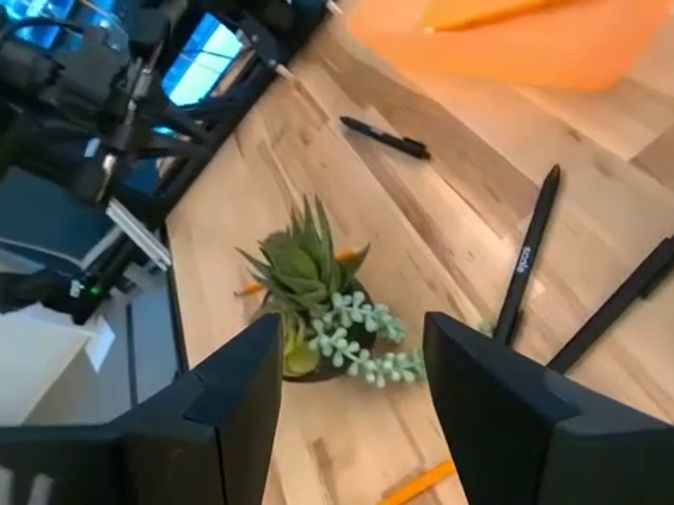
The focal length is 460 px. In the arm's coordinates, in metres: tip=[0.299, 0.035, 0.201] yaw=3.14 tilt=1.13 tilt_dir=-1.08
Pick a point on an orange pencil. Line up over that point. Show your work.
Orange pencil: at (424, 483)
Where the gripper would land: (621, 443)
Gap right in the image ≈ -0.119 m
Gap up in the image ≈ -0.011 m
Image right, in the arm's axes = (cos(yaw), sin(yaw)) = (cos(3.14), sin(3.14)) = (-1.000, 0.002)
Image up, in the arm's axes = (-sin(yaw), cos(yaw)) = (-0.002, -1.000)
Move = gap right × image right + gap up × image up = -0.119 × (-1.000, 0.002) + (-0.011) × (-0.002, -1.000) = (0.119, 0.011) m
Goal = tip + move = (0.299, 0.035) + (0.119, 0.011) = (0.418, 0.046) m
Distance to move = √(0.119² + 0.011²) = 0.120 m
Lined up before the move (within 0.02 m)? 0.120 ≥ 0.02, so no
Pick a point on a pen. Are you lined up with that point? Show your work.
Pen: at (406, 145)
Where the gripper would land: (621, 443)
Gap right in the image ≈ -0.085 m
Gap up in the image ≈ 0.259 m
Image right, in the arm's axes = (cos(yaw), sin(yaw)) = (cos(3.14), sin(3.14)) = (-1.000, 0.002)
Image up, in the arm's axes = (-sin(yaw), cos(yaw)) = (-0.002, -1.000)
Move = gap right × image right + gap up × image up = -0.085 × (-1.000, 0.002) + 0.259 × (-0.002, -1.000) = (0.084, -0.259) m
Goal = tip + move = (0.299, 0.035) + (0.084, -0.259) = (0.383, -0.224) m
Distance to move = √(0.084² + (-0.259)²) = 0.272 m
Lined up (within 0.02 m)? 0.272 ≥ 0.02, so no
